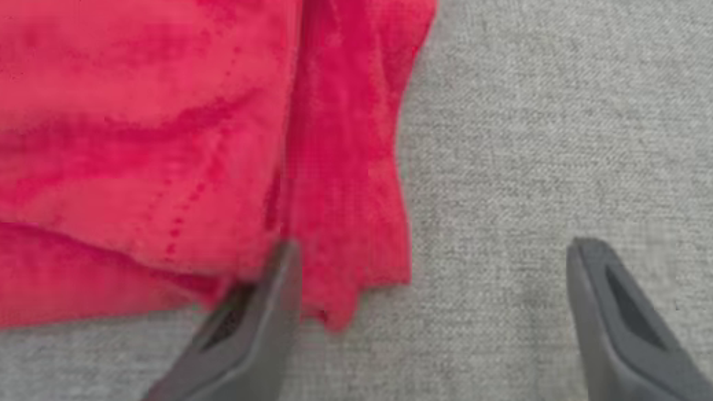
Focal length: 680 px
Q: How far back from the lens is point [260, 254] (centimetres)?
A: About 10.0 cm from the camera.
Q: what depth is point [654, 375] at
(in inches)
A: Roughly 3.0 in.
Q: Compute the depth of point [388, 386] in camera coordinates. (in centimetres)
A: Estimated at 11.0 cm.
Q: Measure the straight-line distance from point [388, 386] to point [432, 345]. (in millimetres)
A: About 10 mm apart.
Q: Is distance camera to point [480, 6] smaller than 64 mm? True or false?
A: false
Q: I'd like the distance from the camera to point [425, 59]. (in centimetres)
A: Depth: 14.0 cm.
